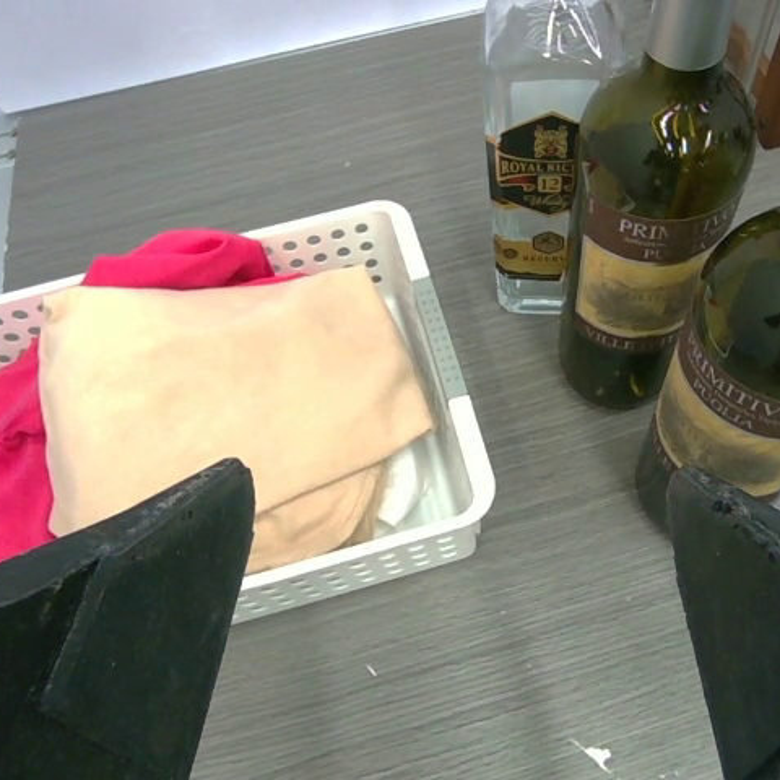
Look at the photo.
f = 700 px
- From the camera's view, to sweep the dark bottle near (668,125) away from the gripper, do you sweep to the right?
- yes
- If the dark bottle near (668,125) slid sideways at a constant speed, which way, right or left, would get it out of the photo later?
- left
